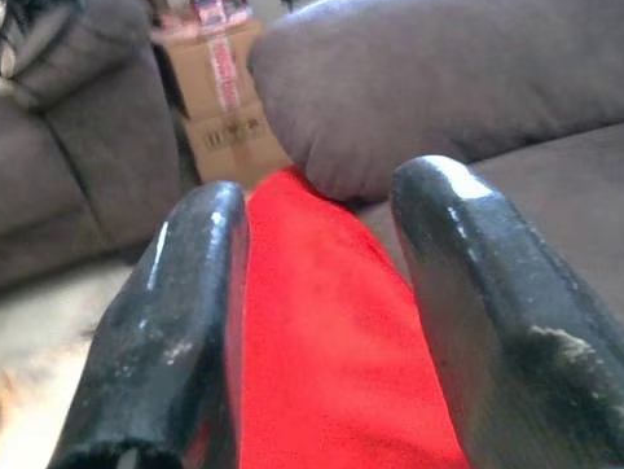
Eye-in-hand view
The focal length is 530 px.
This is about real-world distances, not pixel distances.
From the spot at (x=603, y=320) to the spot at (x=172, y=139) it is 104 cm.
The camera sees the spot at (x=17, y=141) at a depth of 92 cm.
The Euclidean distance from the spot at (x=389, y=154) to the spot at (x=535, y=79) measures 17 cm.
The extra depth of the spot at (x=75, y=9) over the spot at (x=603, y=320) is 81 cm.
Measured from the camera, the spot at (x=172, y=139) is 104 cm away.
Comparing the spot at (x=535, y=79) and the spot at (x=101, y=64), the more distant object is the spot at (x=101, y=64).
The distance of the spot at (x=17, y=141) from the spot at (x=101, y=64) is about 22 cm.
